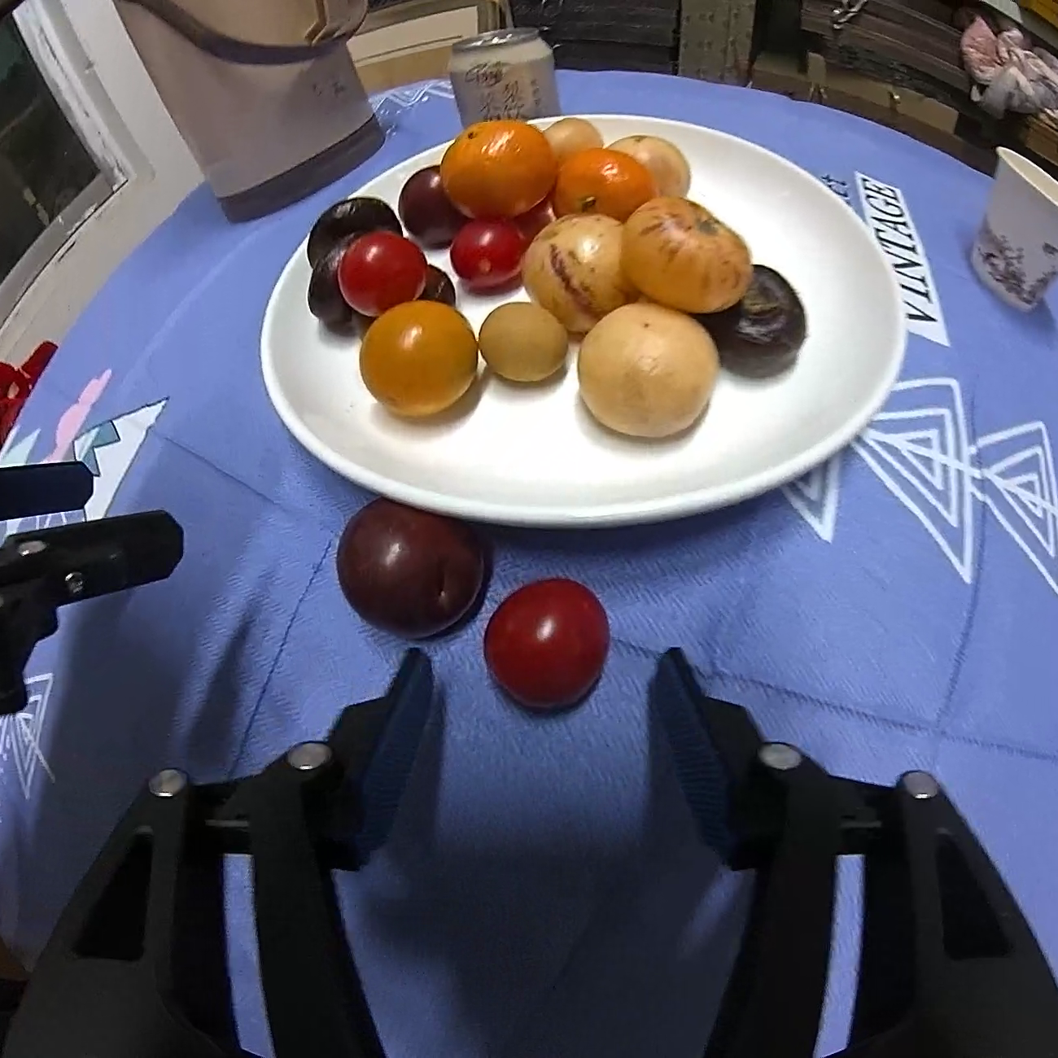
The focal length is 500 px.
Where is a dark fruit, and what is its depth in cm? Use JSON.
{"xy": [412, 570], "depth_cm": 12.2}
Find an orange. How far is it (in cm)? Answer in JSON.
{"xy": [498, 167], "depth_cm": 15.1}
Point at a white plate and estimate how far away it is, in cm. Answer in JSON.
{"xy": [520, 453], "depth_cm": 15.8}
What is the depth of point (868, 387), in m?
0.12
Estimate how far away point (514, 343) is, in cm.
15.0
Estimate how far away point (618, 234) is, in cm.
14.3
